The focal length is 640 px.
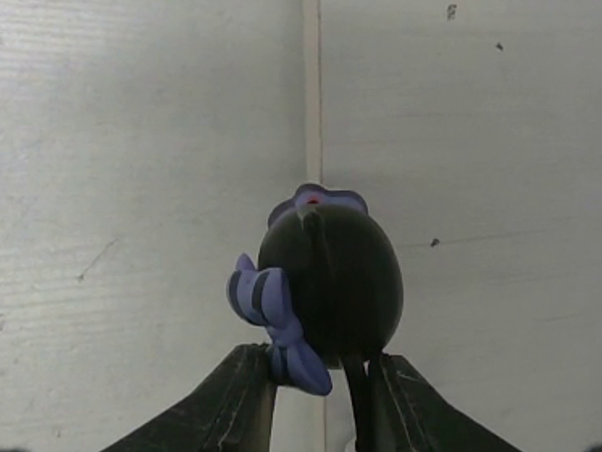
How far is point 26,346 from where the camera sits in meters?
0.254

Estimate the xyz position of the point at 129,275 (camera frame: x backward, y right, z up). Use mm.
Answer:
(-258, -69, -20)

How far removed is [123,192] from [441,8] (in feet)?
0.444

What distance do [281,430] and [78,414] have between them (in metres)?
0.090

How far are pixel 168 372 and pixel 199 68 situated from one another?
12.7cm

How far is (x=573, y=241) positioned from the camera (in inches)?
9.22

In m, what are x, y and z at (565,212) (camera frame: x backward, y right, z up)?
(-0.230, 0.097, 0.005)

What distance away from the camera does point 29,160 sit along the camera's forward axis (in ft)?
0.780

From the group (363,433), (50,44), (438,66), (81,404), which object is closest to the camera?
(363,433)

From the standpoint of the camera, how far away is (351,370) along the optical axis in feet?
0.434

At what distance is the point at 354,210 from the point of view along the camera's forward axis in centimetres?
14.6

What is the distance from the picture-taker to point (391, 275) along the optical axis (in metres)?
0.141

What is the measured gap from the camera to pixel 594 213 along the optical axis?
0.234 m

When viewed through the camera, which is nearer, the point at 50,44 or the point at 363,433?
the point at 363,433

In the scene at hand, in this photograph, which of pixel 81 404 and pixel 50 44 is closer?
pixel 50 44

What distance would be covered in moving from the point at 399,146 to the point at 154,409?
15.8cm

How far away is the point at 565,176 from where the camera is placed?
22.6 centimetres

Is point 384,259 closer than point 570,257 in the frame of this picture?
Yes

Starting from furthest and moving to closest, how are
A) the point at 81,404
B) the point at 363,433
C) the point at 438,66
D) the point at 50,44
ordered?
the point at 81,404 > the point at 50,44 > the point at 438,66 > the point at 363,433

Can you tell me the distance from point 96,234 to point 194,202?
0.040 m

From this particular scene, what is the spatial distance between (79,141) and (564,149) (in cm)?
17.7

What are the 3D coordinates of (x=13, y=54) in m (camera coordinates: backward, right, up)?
(-0.228, -0.101, 0.061)

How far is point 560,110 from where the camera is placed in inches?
8.62
